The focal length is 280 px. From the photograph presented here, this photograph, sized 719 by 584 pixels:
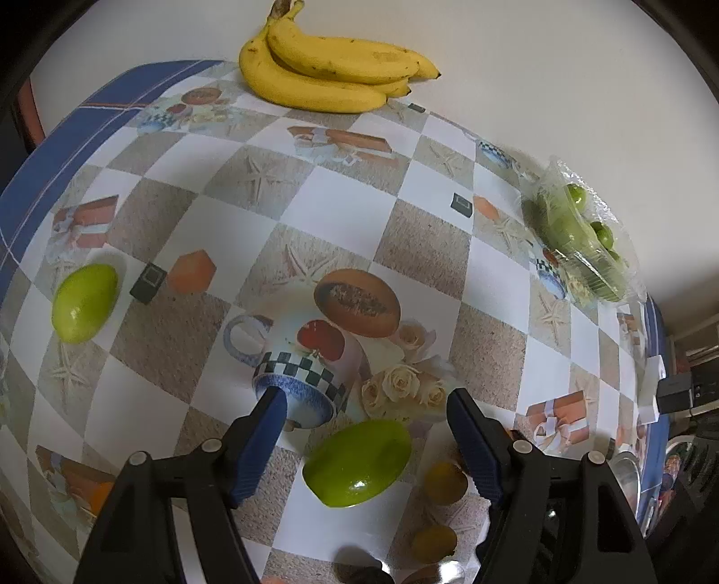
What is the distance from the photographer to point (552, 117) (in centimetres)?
21.6

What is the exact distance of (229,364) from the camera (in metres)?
0.134

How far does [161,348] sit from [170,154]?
166 mm

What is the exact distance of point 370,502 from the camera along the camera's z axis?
12.9cm

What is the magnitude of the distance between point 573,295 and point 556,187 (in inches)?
4.54

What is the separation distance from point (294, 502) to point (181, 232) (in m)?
0.177

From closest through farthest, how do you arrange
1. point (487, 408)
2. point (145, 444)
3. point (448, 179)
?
point (145, 444) → point (487, 408) → point (448, 179)

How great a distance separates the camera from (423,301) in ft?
0.575

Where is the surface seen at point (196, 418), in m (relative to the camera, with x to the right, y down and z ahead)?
(-0.089, 0.054, 0.119)

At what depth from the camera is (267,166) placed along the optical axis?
177mm

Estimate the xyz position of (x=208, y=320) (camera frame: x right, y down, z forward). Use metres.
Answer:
(-0.087, 0.003, 0.137)

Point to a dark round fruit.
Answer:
(362, 573)

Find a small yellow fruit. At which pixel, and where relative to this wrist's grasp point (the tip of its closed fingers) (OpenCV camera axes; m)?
(443,483), offset (0.042, 0.054, -0.007)

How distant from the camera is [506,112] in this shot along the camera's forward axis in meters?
0.240

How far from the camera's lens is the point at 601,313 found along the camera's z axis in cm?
24.2

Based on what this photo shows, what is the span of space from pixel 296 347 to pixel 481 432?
0.103m

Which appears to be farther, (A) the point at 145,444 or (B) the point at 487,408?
(B) the point at 487,408

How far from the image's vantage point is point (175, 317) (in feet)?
0.431

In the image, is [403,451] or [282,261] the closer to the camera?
[403,451]
